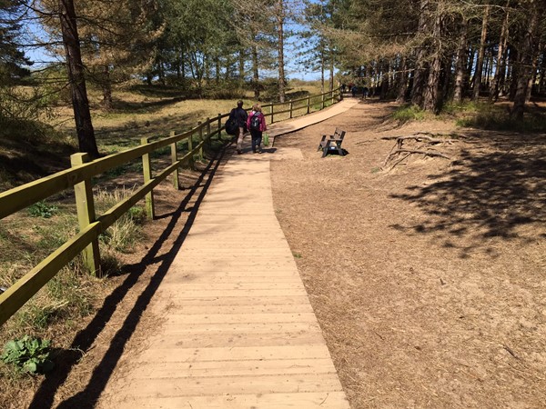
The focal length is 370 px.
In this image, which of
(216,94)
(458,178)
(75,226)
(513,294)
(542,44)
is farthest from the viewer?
(216,94)

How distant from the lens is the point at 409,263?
16.3 ft

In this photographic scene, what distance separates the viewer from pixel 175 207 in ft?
24.0

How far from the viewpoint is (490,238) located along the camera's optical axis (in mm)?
5234

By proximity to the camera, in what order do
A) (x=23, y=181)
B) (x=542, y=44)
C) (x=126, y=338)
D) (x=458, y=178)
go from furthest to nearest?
(x=542, y=44)
(x=23, y=181)
(x=458, y=178)
(x=126, y=338)

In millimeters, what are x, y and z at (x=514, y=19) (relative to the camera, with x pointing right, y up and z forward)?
(7891, 6049, 12008)

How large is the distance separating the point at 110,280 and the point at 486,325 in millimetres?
3955

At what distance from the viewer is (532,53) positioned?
13.3m

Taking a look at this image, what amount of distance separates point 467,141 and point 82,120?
38.1ft

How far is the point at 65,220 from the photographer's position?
5484mm

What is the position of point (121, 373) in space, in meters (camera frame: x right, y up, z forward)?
(-1.16, -1.29, 2.81)

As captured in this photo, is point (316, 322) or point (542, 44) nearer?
point (316, 322)

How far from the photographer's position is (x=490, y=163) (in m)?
8.34

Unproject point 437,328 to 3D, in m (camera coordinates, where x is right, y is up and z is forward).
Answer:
(1.58, -1.20, 3.54)

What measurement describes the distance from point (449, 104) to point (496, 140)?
8455 mm

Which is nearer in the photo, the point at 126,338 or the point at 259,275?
the point at 126,338

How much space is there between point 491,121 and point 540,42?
7.70 meters

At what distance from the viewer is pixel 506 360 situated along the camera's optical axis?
306 centimetres

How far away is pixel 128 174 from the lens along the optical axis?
32.1 feet

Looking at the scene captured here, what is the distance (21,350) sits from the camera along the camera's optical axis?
264 cm

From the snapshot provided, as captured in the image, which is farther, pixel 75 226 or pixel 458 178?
pixel 458 178

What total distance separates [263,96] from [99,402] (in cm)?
4311

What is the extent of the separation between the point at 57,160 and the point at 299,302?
11.7m
